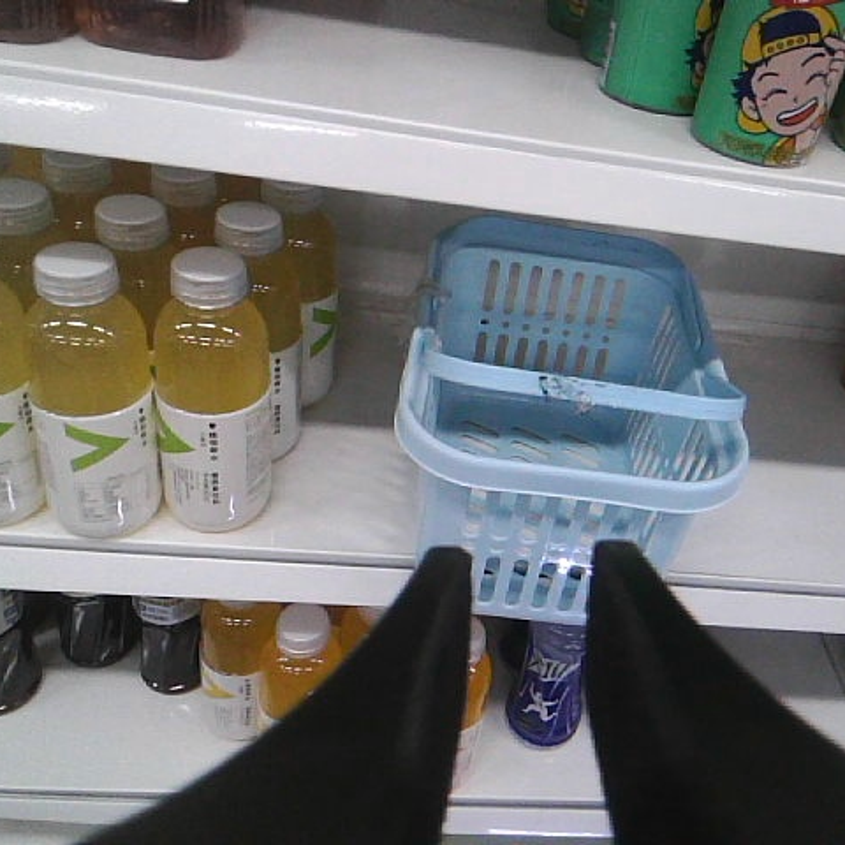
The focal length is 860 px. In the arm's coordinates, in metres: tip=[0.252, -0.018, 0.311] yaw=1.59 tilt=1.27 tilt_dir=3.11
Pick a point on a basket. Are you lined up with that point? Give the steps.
Basket: at (553, 518)
Spot straight below the gripper: below the picture
Error right in the picture ≈ 0.068 m
Error up in the picture ≈ 0.256 m
Picture right, in the arm's axes = (cos(yaw), sin(yaw)) = (cos(1.59), sin(1.59)) = (-0.019, 1.000)
Picture up, in the arm's axes = (-sin(yaw), cos(yaw)) = (-1.000, -0.019)
Move = error right × picture right + error up × picture up = 0.068 × (-0.019, 1.000) + 0.256 × (-1.000, -0.019) = (-0.257, 0.063) m
Target = tip + move = (0.252, -0.018) + (-0.257, 0.063) = (-0.005, 0.045) m
Length of the move = √((-0.257)² + 0.063²) = 0.265 m
Lined up (within 0.02 m)? 0.265 ≥ 0.02, so no
